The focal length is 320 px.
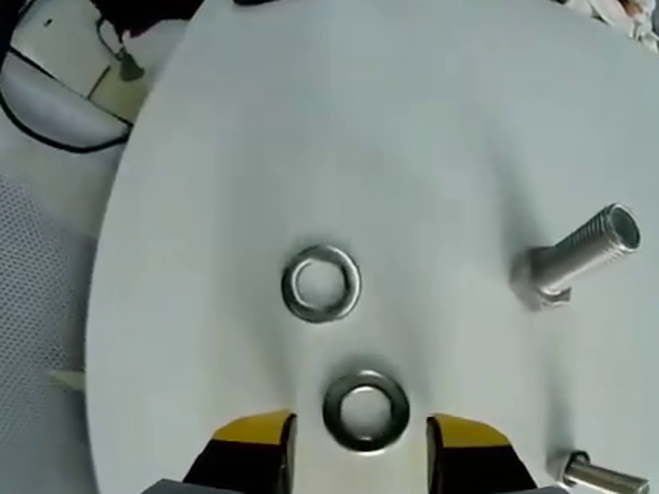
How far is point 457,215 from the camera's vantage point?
0.492 ft

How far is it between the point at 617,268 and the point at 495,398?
0.372 feet

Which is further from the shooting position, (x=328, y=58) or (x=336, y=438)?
(x=328, y=58)

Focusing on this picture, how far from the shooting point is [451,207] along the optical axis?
152 millimetres

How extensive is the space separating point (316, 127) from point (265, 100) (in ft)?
0.150

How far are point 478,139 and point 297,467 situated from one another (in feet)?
0.643

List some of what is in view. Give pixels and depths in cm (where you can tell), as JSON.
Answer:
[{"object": "small bolt", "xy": [605, 481]}, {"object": "white table", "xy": [457, 91], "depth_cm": 18.6}, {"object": "large bolt", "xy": [578, 256], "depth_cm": 9.1}]

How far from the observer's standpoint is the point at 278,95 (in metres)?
0.192

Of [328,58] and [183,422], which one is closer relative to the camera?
[183,422]

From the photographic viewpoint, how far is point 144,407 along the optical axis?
0.124 m

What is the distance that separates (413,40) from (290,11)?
12.5 cm

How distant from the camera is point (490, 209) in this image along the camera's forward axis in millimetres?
150

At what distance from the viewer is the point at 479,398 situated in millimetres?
116

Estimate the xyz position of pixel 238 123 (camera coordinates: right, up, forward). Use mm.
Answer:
(-57, 78, 185)

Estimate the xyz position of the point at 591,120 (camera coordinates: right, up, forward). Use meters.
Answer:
(0.206, 0.110, 0.178)

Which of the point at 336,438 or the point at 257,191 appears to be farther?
the point at 257,191

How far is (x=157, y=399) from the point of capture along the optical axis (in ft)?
0.410

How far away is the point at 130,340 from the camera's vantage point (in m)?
0.137
